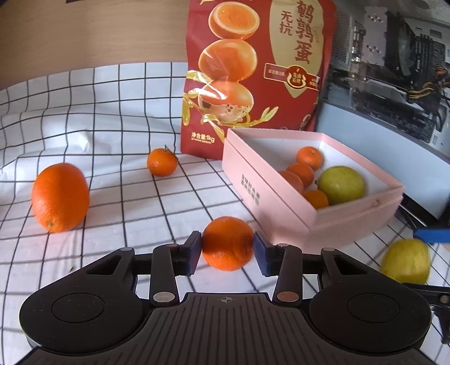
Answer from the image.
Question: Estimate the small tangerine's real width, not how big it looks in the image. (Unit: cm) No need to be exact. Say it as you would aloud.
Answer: four centimetres

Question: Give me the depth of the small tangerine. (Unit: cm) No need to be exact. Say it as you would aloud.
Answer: twenty-nine centimetres

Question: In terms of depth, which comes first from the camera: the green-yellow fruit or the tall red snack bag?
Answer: the green-yellow fruit

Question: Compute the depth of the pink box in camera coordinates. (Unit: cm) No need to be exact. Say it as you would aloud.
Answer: twenty-one centimetres

